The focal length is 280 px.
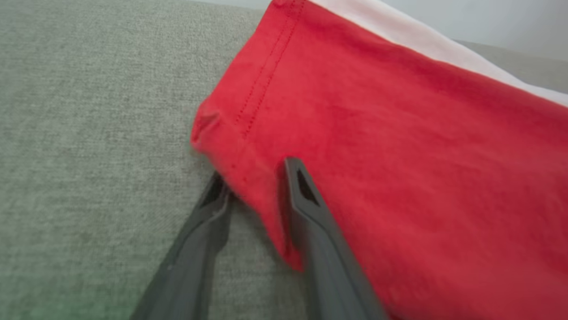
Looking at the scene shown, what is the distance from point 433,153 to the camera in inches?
4.83

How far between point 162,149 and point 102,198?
25 mm

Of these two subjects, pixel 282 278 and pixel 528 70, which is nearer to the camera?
pixel 282 278

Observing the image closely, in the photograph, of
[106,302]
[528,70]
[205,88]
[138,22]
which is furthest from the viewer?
[528,70]

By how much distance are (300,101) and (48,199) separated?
0.323 ft

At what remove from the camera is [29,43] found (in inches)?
4.22

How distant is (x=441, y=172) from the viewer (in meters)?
0.117

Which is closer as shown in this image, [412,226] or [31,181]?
[31,181]

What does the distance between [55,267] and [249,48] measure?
117 millimetres

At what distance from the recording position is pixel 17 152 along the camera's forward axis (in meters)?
0.075

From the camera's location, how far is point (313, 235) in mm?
72

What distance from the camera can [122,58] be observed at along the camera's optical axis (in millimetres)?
117

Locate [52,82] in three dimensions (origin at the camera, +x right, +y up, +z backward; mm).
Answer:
(-91, 31, -96)

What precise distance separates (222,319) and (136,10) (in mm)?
179

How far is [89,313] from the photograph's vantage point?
59 millimetres

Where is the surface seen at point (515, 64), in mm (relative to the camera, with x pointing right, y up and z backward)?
(260, 108, -322)

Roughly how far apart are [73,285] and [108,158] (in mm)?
39

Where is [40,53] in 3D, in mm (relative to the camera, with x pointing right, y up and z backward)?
(-105, 46, -105)

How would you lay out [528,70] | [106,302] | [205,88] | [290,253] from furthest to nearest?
[528,70]
[205,88]
[290,253]
[106,302]

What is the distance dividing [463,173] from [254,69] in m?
0.101

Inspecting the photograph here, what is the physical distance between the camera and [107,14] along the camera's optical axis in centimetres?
14.5

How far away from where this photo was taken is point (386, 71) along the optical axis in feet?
0.490

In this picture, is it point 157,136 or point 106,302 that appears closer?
point 106,302
